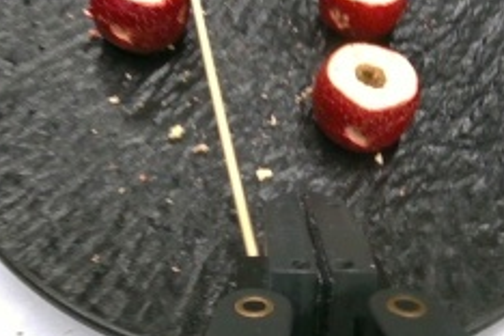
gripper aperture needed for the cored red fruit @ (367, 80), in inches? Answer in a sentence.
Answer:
Width-wise, the cored red fruit @ (367, 80) comes in at 1.1in.
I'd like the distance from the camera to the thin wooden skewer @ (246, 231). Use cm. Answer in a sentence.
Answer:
The thin wooden skewer @ (246, 231) sits 12.6cm from the camera.
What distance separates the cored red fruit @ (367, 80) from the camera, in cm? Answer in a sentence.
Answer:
The camera sees the cored red fruit @ (367, 80) at a depth of 13.8cm.
